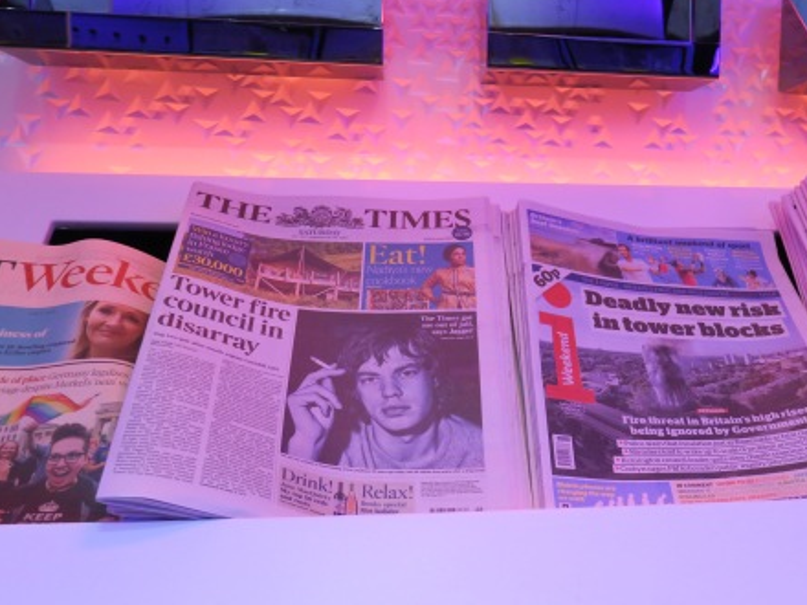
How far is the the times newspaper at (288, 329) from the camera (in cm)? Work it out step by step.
Edges: (103, 464), (526, 461)
Actual size ≈ 30.5 cm
Size in the image = √((526 - 103)² + (464 - 461)²) = 423 px
Focal length ≈ 870 px
Depth = focal length × actual size / size in the image = 870 × 30.5 / 423 = 62.7 cm
